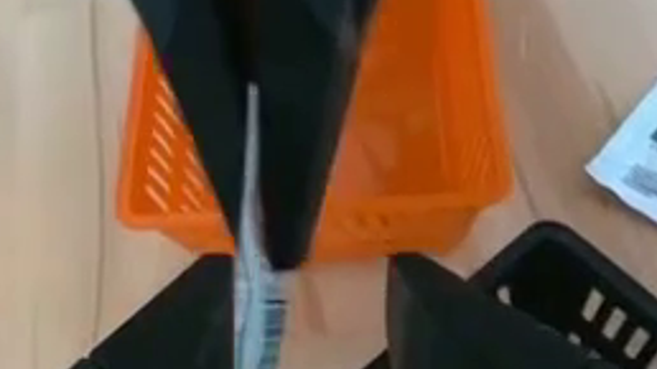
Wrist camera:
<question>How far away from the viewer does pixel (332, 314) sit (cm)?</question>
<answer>27.8 centimeters</answer>
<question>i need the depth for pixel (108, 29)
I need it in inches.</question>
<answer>14.1 inches</answer>
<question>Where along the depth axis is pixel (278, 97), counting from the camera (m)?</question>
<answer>0.123 meters</answer>
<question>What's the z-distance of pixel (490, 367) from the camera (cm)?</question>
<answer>7.6 centimeters</answer>
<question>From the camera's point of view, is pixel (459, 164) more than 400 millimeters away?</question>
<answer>no</answer>
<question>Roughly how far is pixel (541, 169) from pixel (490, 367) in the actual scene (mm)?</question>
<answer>227 millimeters</answer>
